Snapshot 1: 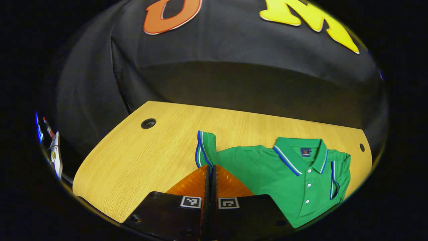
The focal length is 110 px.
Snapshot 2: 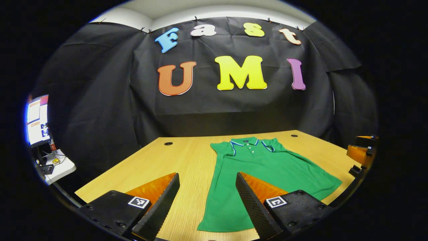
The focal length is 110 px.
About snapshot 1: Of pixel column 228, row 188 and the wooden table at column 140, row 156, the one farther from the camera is the wooden table at column 140, row 156.
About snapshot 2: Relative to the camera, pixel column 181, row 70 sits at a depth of 66.6cm.
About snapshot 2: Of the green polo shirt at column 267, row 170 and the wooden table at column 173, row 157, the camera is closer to the green polo shirt.
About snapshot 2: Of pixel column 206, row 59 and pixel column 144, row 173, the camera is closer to pixel column 144, row 173.
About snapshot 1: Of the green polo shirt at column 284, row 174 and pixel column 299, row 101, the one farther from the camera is pixel column 299, row 101.
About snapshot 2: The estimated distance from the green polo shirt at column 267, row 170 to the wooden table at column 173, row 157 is 38.0cm.
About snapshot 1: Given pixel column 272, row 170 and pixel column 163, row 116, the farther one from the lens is pixel column 163, row 116.
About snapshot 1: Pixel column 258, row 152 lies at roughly 21.3cm from the camera.
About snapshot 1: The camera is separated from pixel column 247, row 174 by 16.9cm.
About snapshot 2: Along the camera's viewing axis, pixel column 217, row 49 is 61.3cm out.
